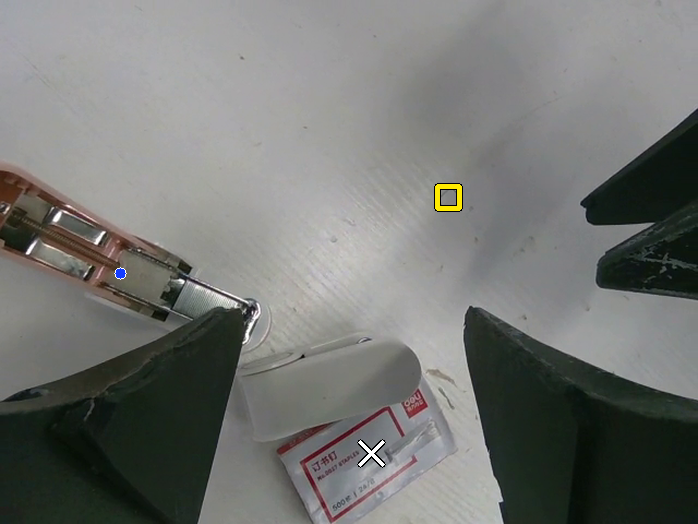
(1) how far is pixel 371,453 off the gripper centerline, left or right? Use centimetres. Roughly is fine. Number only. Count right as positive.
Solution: 1
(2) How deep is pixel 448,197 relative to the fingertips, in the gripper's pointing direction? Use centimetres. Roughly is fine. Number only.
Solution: 8
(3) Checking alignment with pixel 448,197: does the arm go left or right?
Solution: right
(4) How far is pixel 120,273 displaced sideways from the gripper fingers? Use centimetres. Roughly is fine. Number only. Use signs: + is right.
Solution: -8
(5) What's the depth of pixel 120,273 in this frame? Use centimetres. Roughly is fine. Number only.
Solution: 15
